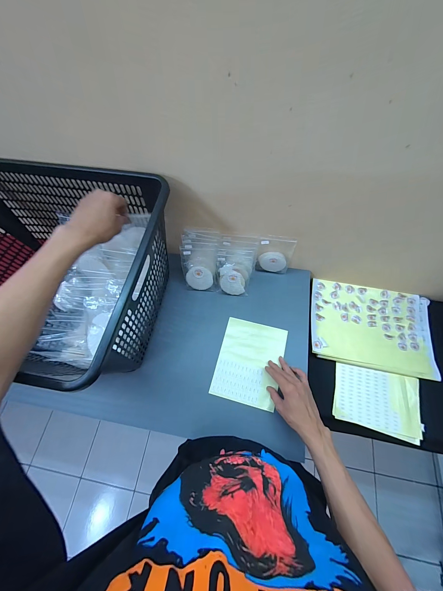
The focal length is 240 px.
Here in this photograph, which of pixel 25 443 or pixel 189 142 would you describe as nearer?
pixel 189 142

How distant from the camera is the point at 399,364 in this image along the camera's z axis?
0.673 m

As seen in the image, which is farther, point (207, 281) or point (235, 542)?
point (207, 281)

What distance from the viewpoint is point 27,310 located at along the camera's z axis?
320mm

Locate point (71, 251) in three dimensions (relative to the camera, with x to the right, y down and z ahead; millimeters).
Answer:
(-232, -68, 369)

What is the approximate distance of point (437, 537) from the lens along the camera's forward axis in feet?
3.735

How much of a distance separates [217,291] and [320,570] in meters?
0.570

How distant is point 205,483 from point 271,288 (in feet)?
1.677

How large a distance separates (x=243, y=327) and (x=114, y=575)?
0.515 meters

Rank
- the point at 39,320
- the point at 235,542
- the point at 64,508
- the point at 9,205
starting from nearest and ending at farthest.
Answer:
the point at 235,542 < the point at 39,320 < the point at 9,205 < the point at 64,508

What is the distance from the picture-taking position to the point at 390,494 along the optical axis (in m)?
1.331

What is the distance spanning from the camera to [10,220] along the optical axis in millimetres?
667

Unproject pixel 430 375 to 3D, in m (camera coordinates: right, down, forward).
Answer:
(0.577, 0.220, 0.659)

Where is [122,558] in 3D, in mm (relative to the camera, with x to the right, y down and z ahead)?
(-90, 239, 217)

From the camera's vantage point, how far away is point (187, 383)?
0.662 meters

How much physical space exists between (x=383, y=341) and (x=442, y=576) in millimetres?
1300

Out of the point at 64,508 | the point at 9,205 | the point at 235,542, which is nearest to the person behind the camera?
the point at 235,542

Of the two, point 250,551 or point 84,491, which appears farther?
point 84,491

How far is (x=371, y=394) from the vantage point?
650mm

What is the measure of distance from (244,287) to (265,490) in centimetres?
46.5

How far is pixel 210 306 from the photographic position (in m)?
0.704

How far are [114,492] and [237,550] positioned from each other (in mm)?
1740

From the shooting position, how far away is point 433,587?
108.3 centimetres
